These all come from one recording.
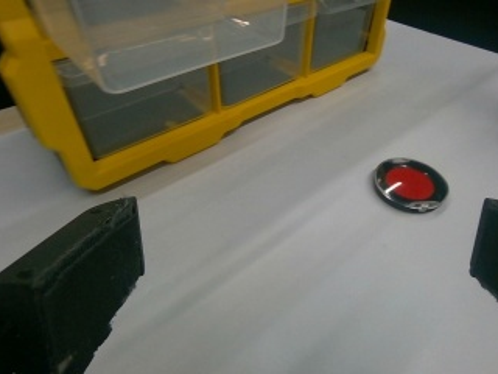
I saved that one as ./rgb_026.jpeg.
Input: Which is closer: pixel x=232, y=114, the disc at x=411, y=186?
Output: the disc at x=411, y=186
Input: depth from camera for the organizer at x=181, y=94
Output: 11.7 in
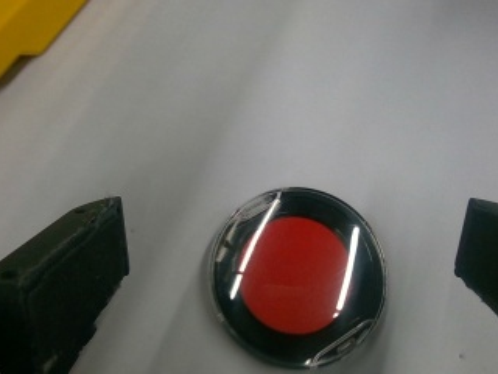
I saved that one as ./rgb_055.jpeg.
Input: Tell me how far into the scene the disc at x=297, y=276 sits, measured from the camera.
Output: 4.6 in
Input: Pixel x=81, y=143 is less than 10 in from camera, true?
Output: yes
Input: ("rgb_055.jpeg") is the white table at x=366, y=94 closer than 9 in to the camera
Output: yes
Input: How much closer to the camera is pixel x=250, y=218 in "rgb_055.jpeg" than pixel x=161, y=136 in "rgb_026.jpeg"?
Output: 6.8 in
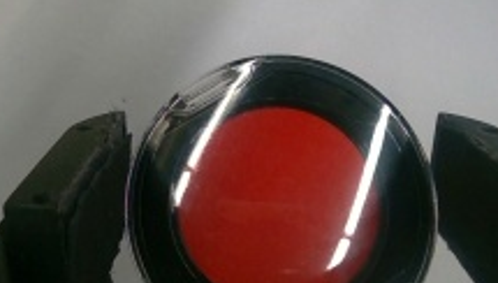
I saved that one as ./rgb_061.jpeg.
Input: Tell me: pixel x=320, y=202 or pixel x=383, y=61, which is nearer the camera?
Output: pixel x=320, y=202
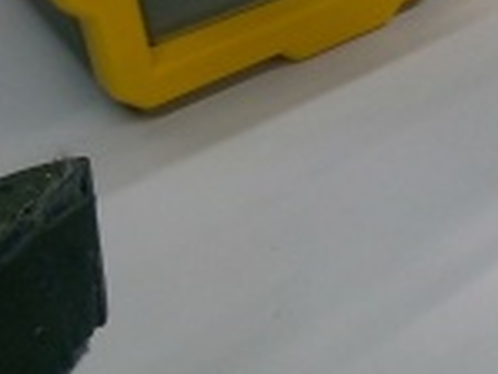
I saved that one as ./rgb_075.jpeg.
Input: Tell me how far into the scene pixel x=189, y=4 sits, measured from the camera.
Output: 11.0 in
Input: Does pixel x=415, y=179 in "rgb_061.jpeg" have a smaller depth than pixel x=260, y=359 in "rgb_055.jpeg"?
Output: yes
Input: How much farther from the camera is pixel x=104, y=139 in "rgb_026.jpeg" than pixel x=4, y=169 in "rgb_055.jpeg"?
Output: 4.8 in
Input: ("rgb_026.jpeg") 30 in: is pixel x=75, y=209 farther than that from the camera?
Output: no
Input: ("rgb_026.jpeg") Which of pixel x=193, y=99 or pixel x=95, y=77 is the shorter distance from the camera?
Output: pixel x=95, y=77
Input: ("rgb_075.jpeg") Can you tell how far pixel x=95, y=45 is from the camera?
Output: 10.3 in
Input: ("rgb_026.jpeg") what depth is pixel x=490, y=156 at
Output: 12.4 in
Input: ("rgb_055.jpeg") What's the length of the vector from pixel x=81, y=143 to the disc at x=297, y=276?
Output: 4.4 in
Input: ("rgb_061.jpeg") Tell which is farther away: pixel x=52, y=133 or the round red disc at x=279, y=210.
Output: pixel x=52, y=133
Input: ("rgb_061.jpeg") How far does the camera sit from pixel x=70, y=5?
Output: 7.2 in
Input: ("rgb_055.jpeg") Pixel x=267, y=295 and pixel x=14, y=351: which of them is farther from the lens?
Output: pixel x=267, y=295
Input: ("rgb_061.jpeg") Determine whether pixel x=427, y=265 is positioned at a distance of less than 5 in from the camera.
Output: yes
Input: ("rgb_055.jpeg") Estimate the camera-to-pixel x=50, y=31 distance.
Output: 7.0 in
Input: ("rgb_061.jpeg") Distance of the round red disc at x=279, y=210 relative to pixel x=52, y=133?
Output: 4.3 in
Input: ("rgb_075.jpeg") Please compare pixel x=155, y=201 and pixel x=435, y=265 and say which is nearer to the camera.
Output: pixel x=435, y=265
